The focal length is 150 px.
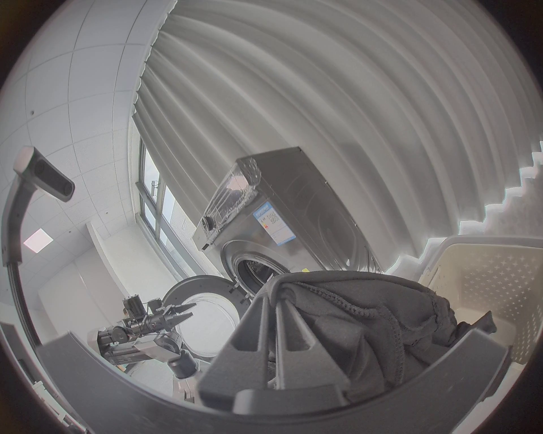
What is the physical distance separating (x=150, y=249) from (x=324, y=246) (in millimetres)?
4209

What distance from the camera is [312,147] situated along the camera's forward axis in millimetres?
617

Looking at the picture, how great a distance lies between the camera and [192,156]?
102.3 cm

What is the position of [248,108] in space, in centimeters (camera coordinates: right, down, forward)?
(-12.8, -60.0, 69.9)

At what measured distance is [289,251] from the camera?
380 mm

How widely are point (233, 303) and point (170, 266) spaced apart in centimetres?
344.5

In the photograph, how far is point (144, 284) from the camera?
2.530 m

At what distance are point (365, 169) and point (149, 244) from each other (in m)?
4.399

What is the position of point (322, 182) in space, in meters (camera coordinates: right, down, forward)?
(0.217, -0.145, 0.600)

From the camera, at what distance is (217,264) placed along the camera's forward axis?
68.3cm

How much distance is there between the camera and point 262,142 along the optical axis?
2.462 ft

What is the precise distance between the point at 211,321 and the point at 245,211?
21.95 inches

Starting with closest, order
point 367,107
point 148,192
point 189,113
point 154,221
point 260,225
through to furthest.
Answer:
1. point 260,225
2. point 367,107
3. point 189,113
4. point 148,192
5. point 154,221

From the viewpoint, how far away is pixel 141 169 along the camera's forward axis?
2117 millimetres

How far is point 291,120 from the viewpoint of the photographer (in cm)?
61.0

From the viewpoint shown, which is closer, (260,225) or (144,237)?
(260,225)

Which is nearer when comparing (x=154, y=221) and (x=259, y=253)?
(x=259, y=253)

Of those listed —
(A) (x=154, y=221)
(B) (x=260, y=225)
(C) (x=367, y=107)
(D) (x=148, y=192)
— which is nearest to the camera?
(B) (x=260, y=225)

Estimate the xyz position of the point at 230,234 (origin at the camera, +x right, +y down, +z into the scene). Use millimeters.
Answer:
(-140, 62, 486)

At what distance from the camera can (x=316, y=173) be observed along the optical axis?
602 mm

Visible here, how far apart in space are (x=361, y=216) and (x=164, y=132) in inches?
65.26

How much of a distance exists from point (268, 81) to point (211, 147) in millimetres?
569
